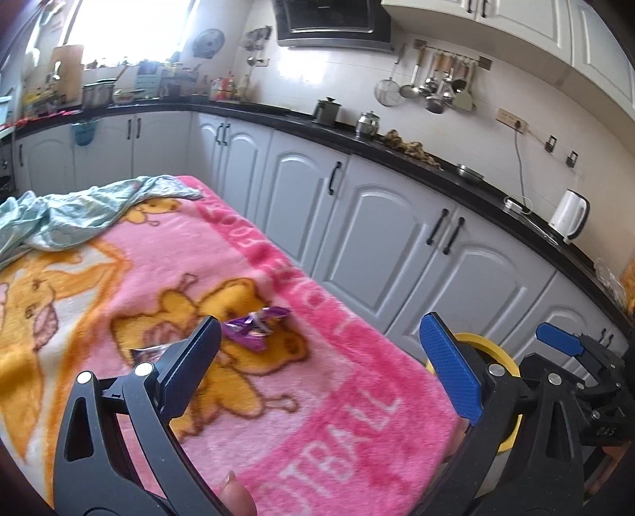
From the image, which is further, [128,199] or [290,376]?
[128,199]

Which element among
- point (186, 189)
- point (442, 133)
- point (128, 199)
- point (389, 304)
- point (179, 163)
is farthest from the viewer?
point (179, 163)

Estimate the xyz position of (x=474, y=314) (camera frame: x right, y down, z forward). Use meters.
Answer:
(0.517, 0.203, 0.666)

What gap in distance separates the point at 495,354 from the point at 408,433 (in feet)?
1.16

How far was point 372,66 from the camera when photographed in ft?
3.54

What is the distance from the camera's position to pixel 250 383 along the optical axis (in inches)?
8.20

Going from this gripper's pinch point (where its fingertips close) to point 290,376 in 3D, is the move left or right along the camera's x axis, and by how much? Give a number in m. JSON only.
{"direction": "left", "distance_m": 0.028}

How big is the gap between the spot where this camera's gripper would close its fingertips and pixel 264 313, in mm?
139

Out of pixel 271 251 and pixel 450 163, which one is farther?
pixel 450 163

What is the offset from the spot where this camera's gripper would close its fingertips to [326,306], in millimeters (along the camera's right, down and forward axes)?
(12, 39, 200)

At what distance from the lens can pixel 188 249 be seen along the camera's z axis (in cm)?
34.6

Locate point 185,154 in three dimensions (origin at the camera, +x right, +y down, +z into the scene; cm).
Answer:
(-91.4, -67.2, 141.2)

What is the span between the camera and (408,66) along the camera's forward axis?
966 mm

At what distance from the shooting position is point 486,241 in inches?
23.28

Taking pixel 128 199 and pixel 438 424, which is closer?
pixel 438 424

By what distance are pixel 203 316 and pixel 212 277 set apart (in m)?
0.07

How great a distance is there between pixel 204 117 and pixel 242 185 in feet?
1.94

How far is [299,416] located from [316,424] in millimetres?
18

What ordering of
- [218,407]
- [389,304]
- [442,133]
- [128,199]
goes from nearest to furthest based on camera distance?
[218,407] < [128,199] < [389,304] < [442,133]

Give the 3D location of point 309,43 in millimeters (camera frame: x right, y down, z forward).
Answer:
(-55, -1387, 1176)

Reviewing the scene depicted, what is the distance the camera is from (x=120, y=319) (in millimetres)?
203

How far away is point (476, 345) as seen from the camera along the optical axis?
16.25 inches

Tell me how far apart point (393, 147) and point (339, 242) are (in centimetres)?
54.5

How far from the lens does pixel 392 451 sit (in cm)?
17.2

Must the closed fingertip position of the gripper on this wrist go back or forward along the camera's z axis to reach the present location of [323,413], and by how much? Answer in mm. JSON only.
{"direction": "forward", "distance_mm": 69}

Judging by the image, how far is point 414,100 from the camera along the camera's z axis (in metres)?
1.03

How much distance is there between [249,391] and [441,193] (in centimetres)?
68.6
